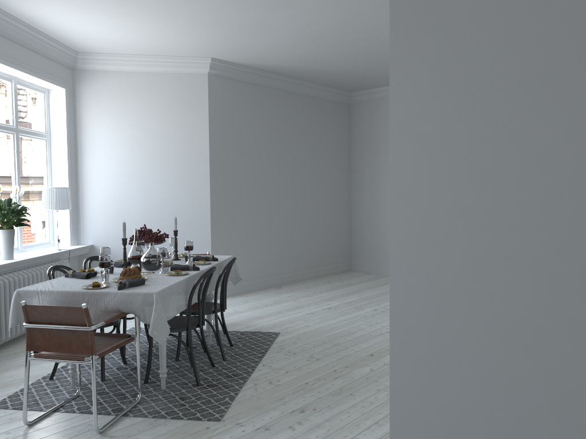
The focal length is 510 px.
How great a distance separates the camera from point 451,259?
1.47 meters

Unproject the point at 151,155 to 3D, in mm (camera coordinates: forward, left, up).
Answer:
(6927, 1925, 871)

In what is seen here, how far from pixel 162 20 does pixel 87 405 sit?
3.88 metres

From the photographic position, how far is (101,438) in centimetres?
312

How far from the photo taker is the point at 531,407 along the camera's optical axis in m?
1.34

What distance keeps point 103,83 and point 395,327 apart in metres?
6.28

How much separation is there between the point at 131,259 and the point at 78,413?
1434 millimetres

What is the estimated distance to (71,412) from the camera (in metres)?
3.49

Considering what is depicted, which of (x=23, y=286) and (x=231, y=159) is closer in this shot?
(x=23, y=286)

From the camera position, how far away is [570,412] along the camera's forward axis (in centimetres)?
127

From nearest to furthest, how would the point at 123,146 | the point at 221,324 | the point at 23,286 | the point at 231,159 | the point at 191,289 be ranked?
the point at 191,289, the point at 221,324, the point at 23,286, the point at 123,146, the point at 231,159

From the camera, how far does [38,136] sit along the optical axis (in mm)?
6310

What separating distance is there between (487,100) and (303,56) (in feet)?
19.1

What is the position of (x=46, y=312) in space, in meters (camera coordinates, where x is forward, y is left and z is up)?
(3.19, 1.55, -0.58)

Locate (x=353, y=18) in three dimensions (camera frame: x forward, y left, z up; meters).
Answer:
(5.38, -0.64, 2.14)

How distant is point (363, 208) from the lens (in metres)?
9.45

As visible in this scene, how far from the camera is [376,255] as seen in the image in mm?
9312

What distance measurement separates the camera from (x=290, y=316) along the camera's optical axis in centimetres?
617

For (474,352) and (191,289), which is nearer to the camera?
(474,352)

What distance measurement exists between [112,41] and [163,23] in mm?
984

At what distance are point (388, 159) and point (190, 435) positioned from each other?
680cm

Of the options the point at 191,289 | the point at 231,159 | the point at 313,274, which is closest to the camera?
the point at 191,289

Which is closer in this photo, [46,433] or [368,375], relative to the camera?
[46,433]
